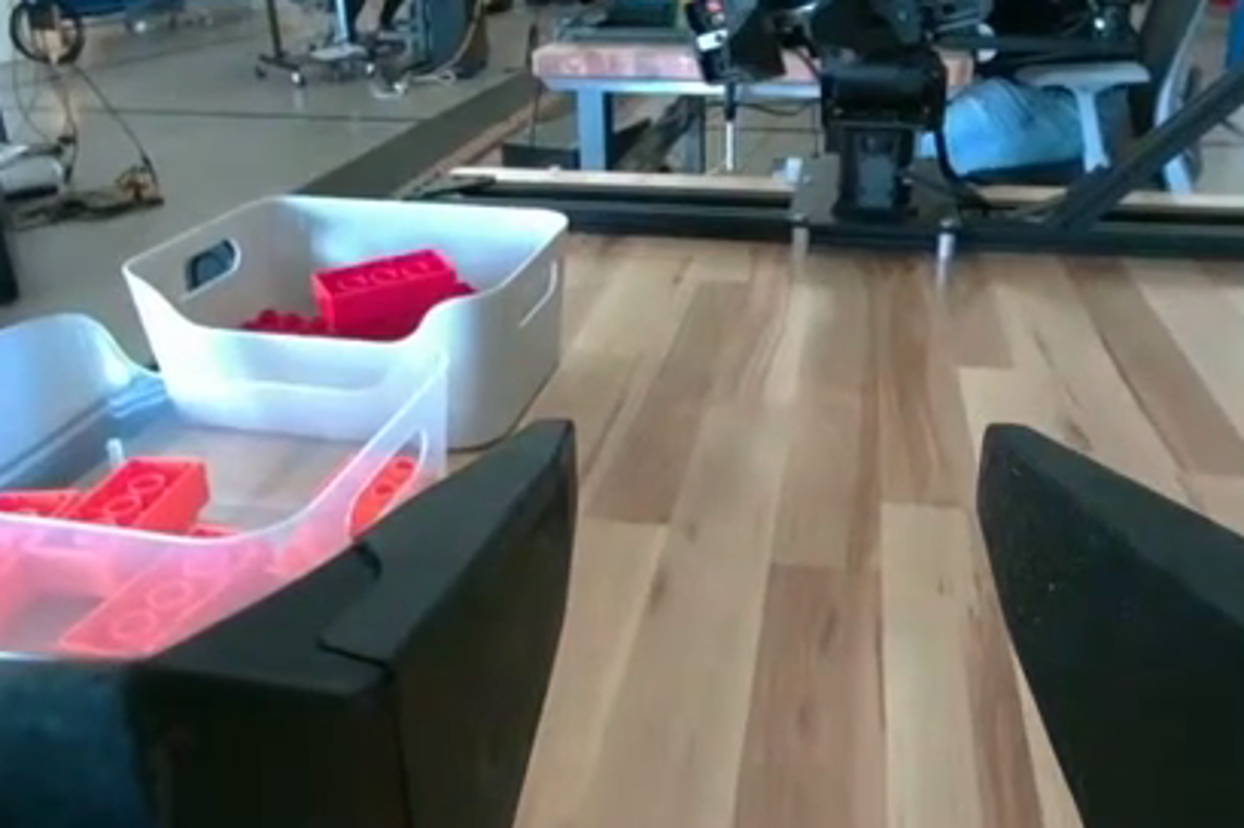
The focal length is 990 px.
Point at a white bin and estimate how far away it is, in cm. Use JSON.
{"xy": [229, 272], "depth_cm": 54.8}
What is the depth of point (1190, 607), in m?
0.071
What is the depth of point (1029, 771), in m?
0.297
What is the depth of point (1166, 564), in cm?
7.4
